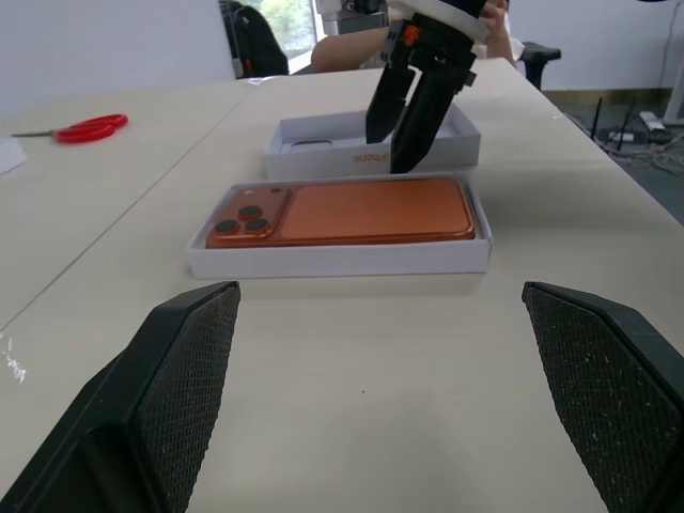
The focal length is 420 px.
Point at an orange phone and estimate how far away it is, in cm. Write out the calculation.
Pixel: (423, 208)
Opposite edges: (217, 219), (470, 208)
Apparent span = √((470 - 217)² + (219 - 208)²) = 253 px
True span ≈ 15.6 cm
Depth = focal length · true span / apparent span = 420 · 15.6 / 253 = 25.9 cm
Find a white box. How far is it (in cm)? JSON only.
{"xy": [450, 257], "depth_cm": 22.8}
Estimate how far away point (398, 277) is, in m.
0.238
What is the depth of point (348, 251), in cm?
23.4
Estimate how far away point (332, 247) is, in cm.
23.4
